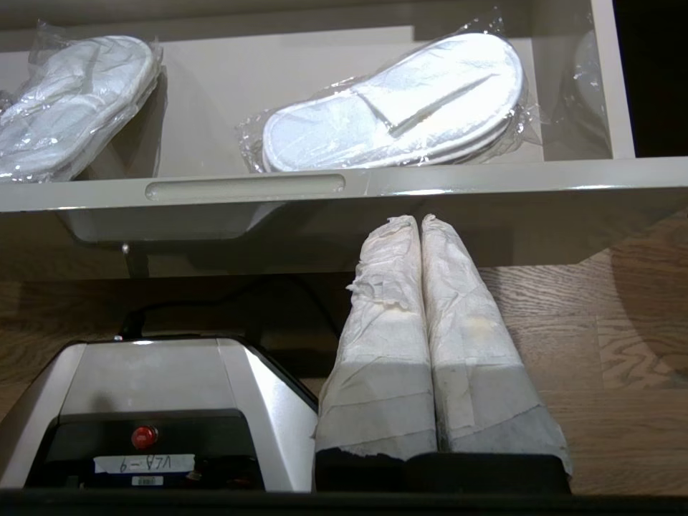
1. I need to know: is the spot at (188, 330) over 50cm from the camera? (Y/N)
Y
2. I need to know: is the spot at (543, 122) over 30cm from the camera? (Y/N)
Y
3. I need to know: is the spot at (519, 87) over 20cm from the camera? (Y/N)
Y
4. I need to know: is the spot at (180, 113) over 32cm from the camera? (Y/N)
Y
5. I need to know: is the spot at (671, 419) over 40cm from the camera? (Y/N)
Y
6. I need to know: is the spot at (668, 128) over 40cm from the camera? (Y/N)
Y
